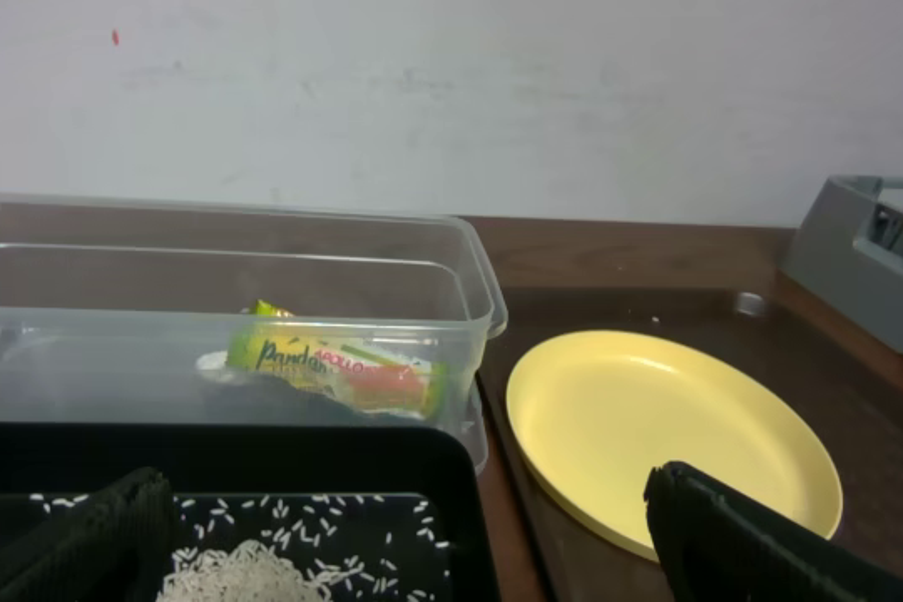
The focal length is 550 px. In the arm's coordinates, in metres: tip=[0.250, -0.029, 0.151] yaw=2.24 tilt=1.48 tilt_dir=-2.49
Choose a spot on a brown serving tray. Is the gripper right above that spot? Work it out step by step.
Brown serving tray: at (877, 428)
Where the gripper would land: below the picture
Error right in the picture: about 0.333 m
Error up in the picture: about 0.200 m
Picture right, in the arm's axes = (cos(yaw), sin(yaw)) = (cos(2.24), sin(2.24)) = (-0.620, 0.784)
Picture up, in the arm's axes = (-sin(yaw), cos(yaw)) = (-0.784, -0.620)
Move = error right * picture right + error up * picture up = 0.333 * (-0.620, 0.784) + 0.200 * (-0.784, -0.620) = (-0.363, 0.137) m
Goal = tip + move = (0.250, -0.029) + (-0.363, 0.137) = (-0.113, 0.108) m
Length of the move = sqrt((-0.363)^2 + 0.137^2) = 0.388 m
Lined up (within 0.02 m)? 0.388 >= 0.02, so no
